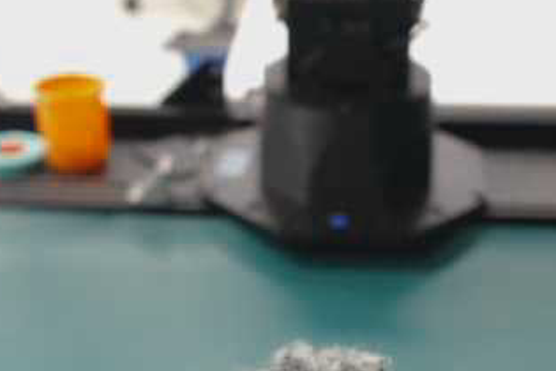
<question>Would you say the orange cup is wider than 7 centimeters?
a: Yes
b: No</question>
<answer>b: No</answer>
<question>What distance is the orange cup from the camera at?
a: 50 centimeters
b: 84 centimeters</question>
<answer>b: 84 centimeters</answer>
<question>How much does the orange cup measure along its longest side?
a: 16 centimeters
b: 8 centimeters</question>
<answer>b: 8 centimeters</answer>
